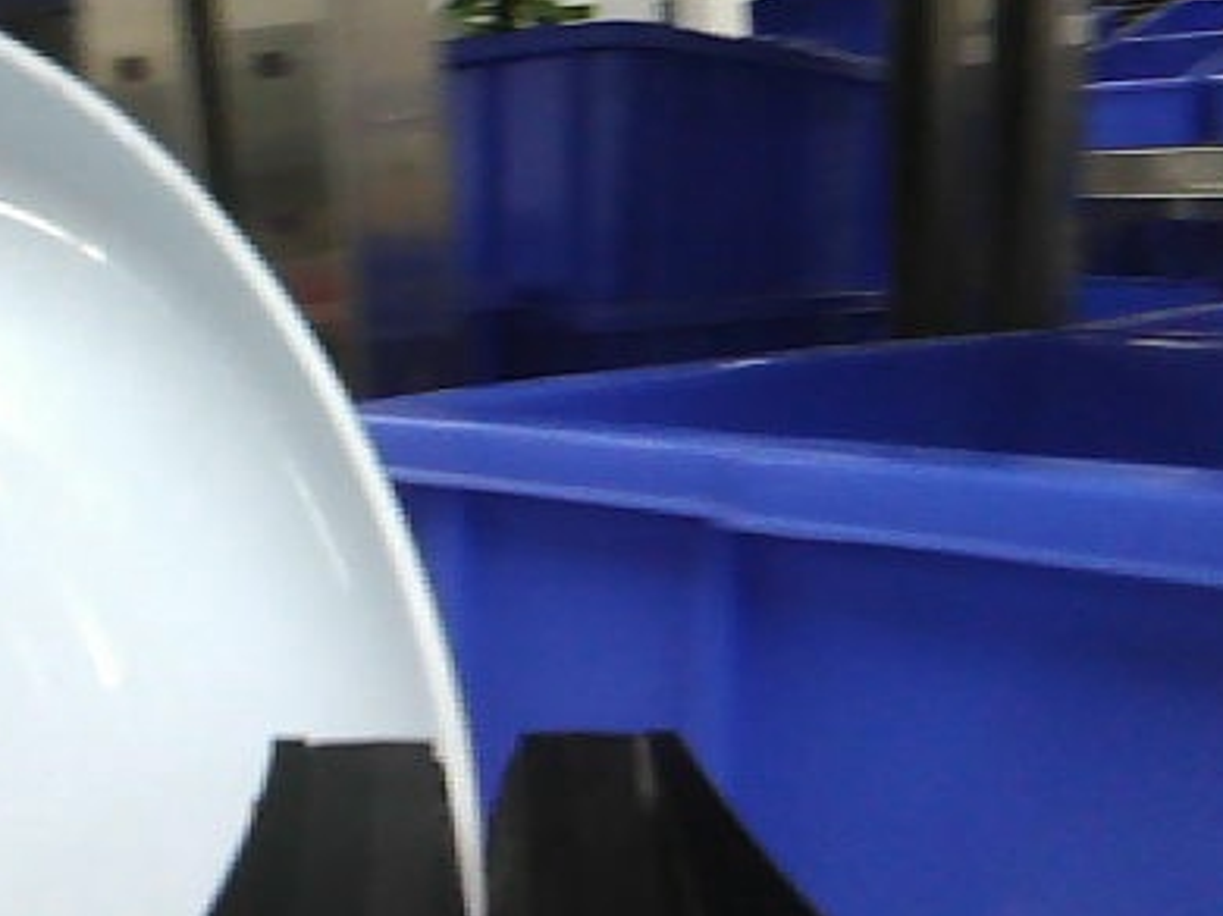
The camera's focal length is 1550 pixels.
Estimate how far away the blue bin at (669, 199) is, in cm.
102.8
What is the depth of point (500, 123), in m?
1.021
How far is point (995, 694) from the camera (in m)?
0.267
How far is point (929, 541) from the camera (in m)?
0.259
